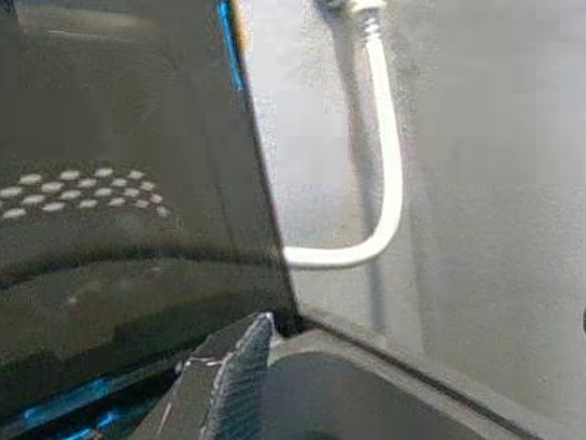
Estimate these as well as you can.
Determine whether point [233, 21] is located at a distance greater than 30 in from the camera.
No

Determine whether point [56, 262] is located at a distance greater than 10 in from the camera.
Yes

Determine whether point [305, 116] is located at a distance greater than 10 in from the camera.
Yes

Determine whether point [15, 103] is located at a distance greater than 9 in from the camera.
Yes

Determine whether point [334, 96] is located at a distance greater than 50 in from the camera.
No

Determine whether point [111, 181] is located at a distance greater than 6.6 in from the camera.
Yes

